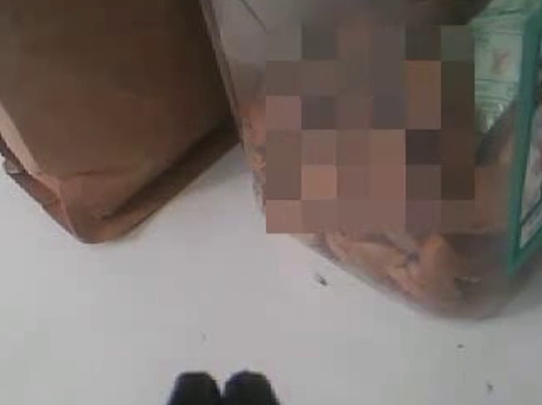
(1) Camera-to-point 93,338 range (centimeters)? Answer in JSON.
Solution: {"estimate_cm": 26.3}
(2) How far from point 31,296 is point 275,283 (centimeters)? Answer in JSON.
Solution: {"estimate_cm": 8.5}
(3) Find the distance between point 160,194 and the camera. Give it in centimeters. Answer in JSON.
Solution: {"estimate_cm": 29.8}
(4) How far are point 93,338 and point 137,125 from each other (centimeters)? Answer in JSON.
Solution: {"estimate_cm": 7.2}
